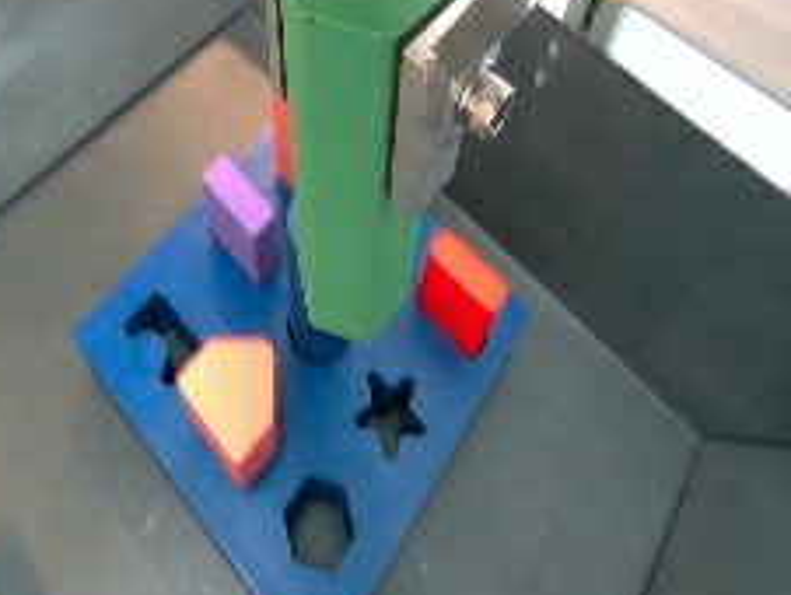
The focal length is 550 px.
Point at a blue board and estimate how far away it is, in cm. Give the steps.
Location: (323, 453)
Endpoints: (100, 305), (429, 492)
Apparent span = √((429 - 100)² + (492 - 305)²) = 378 px
Actual span ≈ 23.9 cm
Distance = focal length × actual span / apparent span = 550 × 23.9 / 378 = 34.8 cm
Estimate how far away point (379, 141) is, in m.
0.125
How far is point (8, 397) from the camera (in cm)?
39.9
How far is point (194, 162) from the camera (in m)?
0.495
